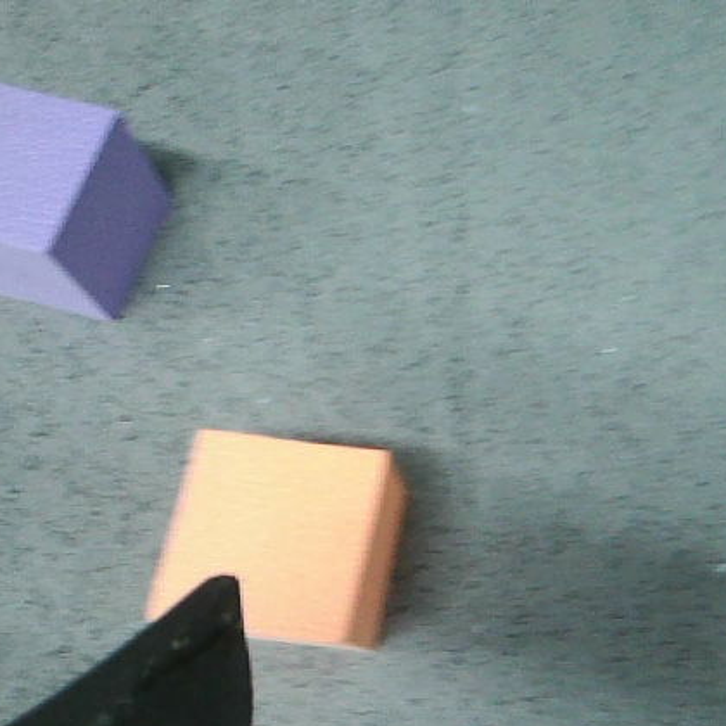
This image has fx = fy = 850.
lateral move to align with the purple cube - left 6.1in
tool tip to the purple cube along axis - 7.9in
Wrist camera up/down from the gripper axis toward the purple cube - up
